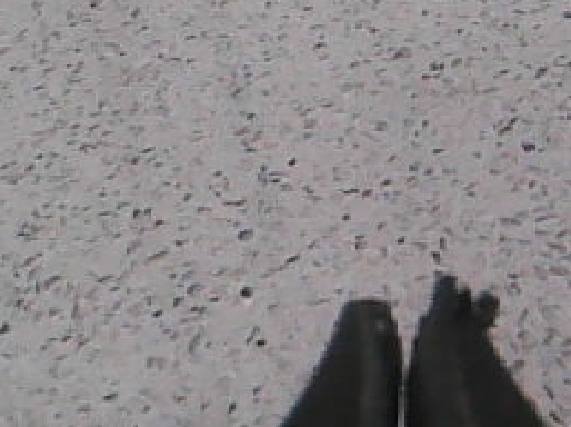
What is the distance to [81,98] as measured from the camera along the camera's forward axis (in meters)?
0.243

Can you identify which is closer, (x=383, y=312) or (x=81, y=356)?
(x=383, y=312)

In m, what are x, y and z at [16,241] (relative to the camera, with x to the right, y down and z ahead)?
(-0.049, 0.005, 0.213)

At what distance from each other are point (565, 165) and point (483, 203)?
1.7 centimetres

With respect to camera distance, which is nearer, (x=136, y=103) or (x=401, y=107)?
(x=401, y=107)

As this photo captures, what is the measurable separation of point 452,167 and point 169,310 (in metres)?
0.056

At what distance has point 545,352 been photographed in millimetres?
166

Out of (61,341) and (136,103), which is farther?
(136,103)

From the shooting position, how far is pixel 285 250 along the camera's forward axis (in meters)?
0.195

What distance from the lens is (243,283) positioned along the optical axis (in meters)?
0.191

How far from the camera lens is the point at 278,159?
21.3cm

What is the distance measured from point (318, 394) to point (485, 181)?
10.9cm

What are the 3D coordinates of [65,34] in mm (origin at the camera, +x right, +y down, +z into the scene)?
(-52, -43, 264)

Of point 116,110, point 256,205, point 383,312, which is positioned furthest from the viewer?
point 116,110

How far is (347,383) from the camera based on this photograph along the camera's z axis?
95 mm

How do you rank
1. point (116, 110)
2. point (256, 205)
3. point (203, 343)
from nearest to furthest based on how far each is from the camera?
point (203, 343), point (256, 205), point (116, 110)

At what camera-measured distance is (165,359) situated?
0.183 meters

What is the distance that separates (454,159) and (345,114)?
0.028 meters

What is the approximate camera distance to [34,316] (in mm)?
197

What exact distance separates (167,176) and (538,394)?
88mm

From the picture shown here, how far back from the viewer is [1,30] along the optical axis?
0.893 feet

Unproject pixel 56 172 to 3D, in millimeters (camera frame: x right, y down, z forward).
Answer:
(-45, -9, 225)
